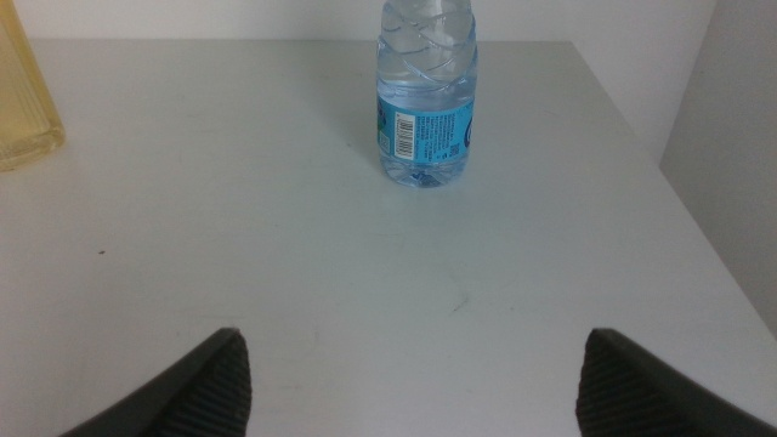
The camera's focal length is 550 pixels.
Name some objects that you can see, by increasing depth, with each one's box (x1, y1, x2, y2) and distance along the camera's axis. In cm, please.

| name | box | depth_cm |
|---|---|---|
| clear plastic water bottle | [376, 0, 477, 187] | 32.9 |
| yellow translucent plastic container | [0, 0, 64, 171] | 40.5 |

